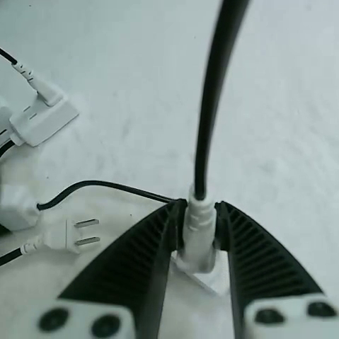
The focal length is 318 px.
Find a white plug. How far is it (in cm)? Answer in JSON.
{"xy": [197, 234], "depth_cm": 12.7}
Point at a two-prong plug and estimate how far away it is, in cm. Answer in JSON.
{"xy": [69, 237], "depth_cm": 21.6}
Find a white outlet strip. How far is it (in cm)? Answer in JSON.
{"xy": [43, 118], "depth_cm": 24.9}
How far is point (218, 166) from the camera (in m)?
0.223
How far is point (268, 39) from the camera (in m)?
0.271
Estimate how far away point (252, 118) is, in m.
0.237
